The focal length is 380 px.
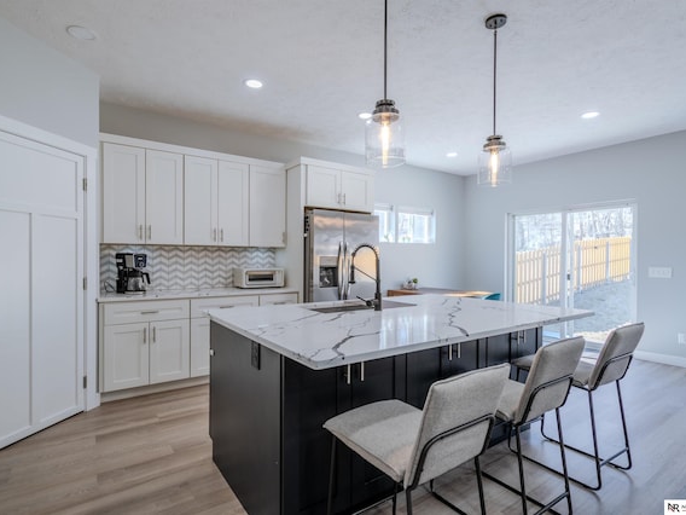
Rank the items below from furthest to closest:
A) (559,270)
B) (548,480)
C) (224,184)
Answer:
(559,270)
(224,184)
(548,480)

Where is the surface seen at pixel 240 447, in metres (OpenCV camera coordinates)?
(-0.51, 0.95, 1.88)

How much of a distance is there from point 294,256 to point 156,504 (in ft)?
8.76

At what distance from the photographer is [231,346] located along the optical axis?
6.54 ft

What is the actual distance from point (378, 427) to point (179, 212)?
3.03 metres

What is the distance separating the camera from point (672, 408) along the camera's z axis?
3166 mm

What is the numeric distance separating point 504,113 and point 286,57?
7.40ft

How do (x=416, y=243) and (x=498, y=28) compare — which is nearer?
(x=498, y=28)

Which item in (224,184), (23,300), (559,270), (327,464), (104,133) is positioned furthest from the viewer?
(559,270)

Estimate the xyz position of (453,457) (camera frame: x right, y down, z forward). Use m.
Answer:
(0.37, 0.67, 1.29)

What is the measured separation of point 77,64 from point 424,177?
4.70 m

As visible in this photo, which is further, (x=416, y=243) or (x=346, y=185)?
(x=416, y=243)

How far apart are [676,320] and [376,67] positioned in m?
4.44

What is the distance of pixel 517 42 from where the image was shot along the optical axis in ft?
8.41

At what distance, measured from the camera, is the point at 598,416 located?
9.69ft

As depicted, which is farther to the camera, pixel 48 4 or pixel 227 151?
pixel 227 151

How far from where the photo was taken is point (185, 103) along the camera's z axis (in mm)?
3561

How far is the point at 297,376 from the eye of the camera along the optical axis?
1571 millimetres

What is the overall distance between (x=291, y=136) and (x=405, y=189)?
211cm

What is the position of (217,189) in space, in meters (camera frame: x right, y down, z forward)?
(-1.30, -0.71, 3.91)

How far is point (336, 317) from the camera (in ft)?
6.77

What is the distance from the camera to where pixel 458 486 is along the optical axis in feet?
6.71

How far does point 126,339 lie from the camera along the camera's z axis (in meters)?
3.19
